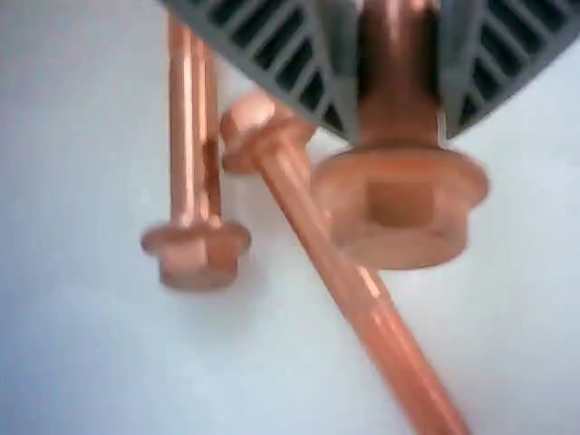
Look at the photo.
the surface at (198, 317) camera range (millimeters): 203
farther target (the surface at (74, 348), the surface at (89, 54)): surface at (74, 348)
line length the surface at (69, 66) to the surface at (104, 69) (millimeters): 13
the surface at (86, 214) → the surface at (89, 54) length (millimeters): 66
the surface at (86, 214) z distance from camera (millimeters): 180
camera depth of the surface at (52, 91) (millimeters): 163
